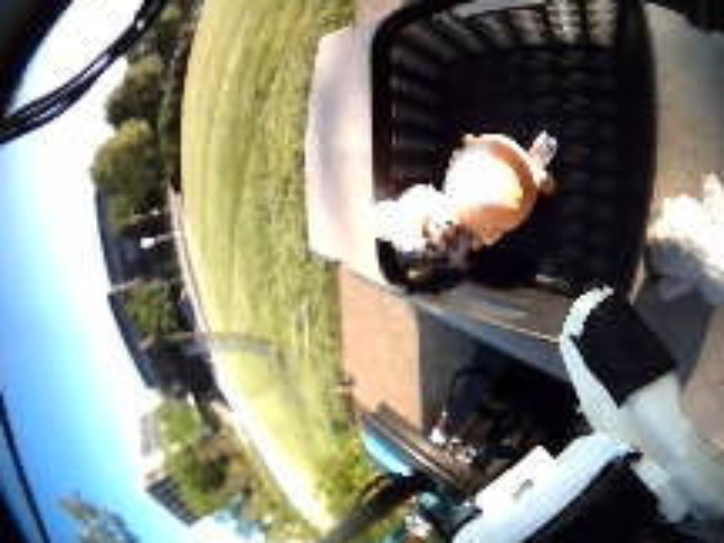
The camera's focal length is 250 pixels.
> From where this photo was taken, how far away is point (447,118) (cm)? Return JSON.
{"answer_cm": 34.9}
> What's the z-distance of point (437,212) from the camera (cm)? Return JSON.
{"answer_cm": 27.9}
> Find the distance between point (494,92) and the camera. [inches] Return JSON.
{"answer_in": 11.1}
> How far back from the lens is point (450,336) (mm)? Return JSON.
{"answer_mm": 1116}
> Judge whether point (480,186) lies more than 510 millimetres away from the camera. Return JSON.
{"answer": false}
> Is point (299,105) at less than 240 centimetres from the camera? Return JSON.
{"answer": true}
